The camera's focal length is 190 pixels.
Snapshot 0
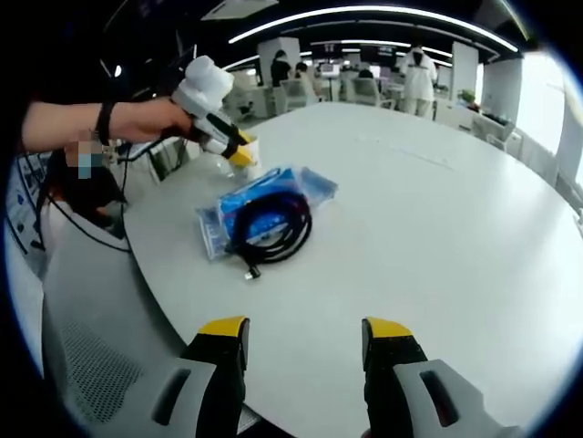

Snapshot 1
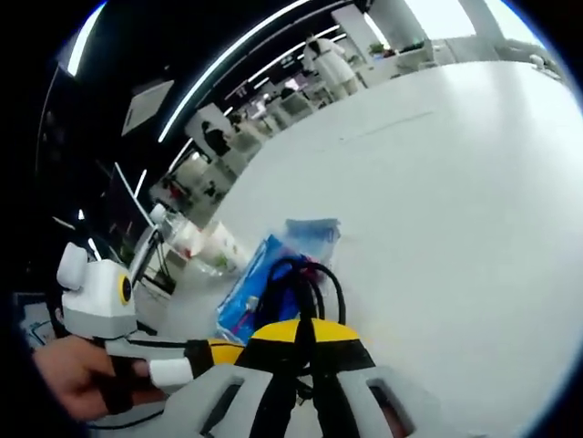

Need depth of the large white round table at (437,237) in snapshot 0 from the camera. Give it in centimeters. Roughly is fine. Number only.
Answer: 23
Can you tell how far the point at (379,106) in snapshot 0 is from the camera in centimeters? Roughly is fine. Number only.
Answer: 211
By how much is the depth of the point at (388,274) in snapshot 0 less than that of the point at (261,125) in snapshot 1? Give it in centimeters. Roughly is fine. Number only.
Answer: 303
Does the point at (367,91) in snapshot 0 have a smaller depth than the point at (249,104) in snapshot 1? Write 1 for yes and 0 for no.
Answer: 1
